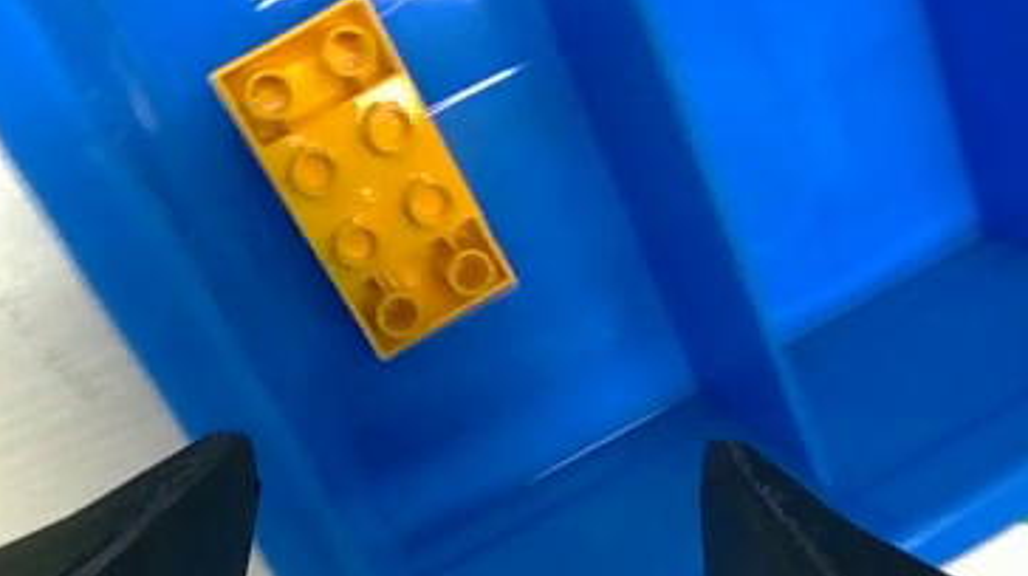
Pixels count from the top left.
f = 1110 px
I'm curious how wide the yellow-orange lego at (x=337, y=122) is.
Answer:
31 millimeters
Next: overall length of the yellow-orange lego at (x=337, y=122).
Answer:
62 millimeters
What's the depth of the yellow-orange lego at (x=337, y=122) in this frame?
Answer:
204 millimeters
